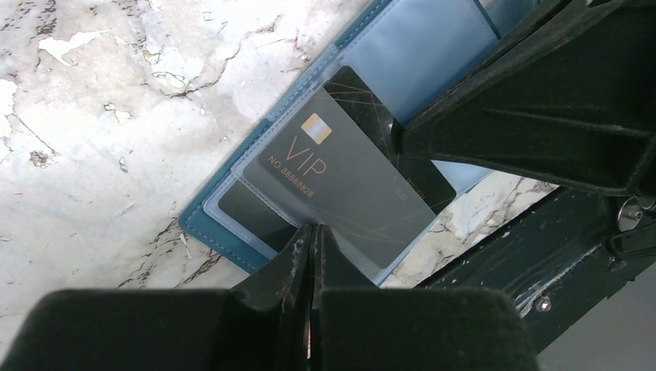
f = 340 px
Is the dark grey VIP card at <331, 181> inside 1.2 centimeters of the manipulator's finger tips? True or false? false
